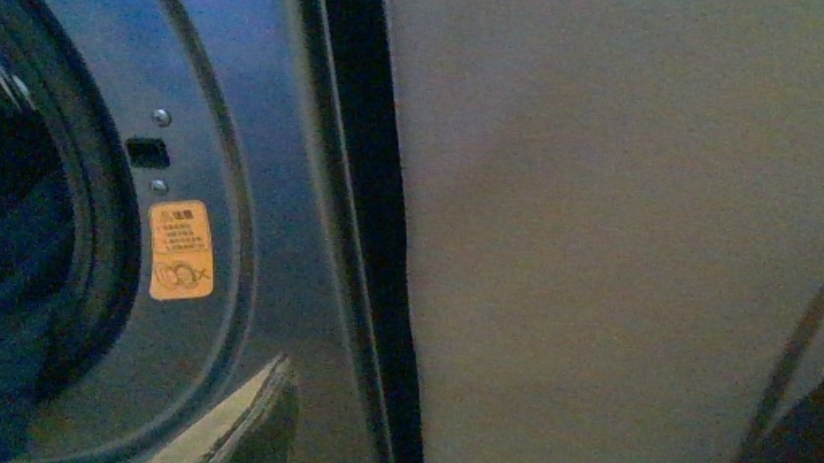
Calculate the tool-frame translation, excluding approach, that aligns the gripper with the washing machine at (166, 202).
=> It's 179mm to the left and 89mm down.
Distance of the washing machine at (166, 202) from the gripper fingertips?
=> That's about 293mm.
